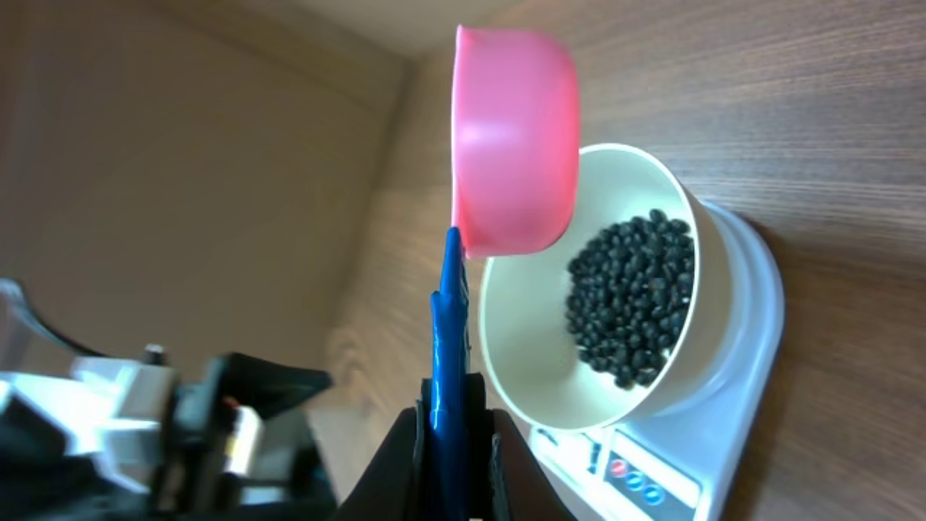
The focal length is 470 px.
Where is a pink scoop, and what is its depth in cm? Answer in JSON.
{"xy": [515, 86], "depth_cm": 12.7}
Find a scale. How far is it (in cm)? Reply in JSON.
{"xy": [647, 468], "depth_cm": 29.0}
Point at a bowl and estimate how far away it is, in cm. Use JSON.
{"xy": [565, 397], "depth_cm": 29.9}
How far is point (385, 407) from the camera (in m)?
0.69
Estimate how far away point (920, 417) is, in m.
0.21
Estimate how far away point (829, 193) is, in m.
0.26
